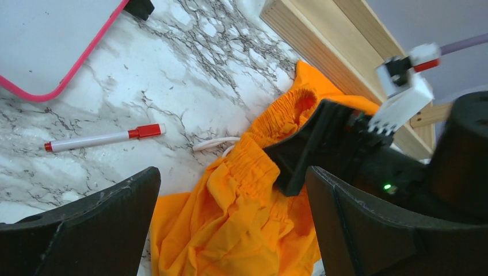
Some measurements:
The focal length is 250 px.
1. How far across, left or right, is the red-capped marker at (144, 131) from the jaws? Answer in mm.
103 millimeters to the left
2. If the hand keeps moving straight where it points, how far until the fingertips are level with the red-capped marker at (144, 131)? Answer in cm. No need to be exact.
10 centimeters
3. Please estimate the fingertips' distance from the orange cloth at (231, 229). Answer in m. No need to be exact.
0.11 meters
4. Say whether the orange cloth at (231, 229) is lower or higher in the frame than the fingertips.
lower
